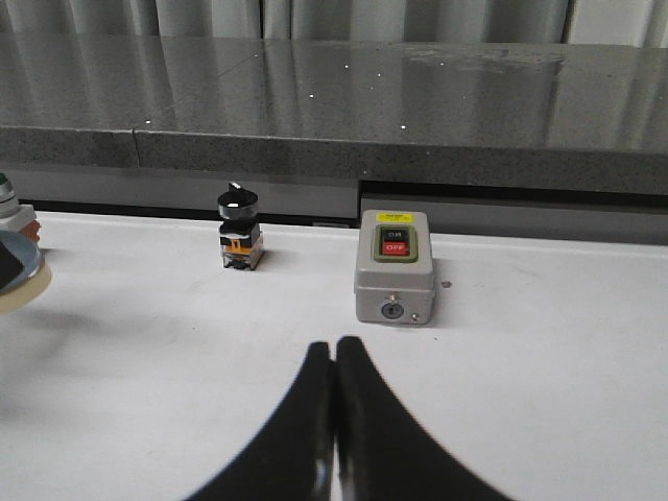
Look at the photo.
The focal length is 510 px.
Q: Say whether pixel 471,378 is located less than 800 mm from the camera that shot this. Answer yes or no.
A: yes
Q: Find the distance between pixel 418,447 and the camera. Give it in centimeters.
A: 7.2 cm
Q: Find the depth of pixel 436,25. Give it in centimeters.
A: 101.0 cm
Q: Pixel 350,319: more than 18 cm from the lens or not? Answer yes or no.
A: yes
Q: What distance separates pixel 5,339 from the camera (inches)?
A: 14.6 in
